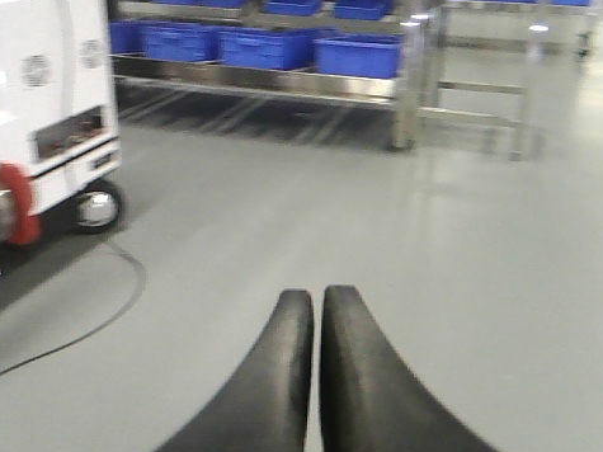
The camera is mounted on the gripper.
How far away from the viewer does the white cart located at <37, 86> sit, in m? Just the number.
1.79
Which sits closer to the camera, the point at <262, 445> or the point at <541, 154>, in this frame?
point at <262, 445>
distance from camera to the point at <127, 408>, in m? Just the number.
1.46
What is the direct line distance between the point at <67, 48> and the white cart located at <37, 86>, in m? Just the number.
0.16
0.9 m — is the point at <141, 410> closer than that to the camera?
no
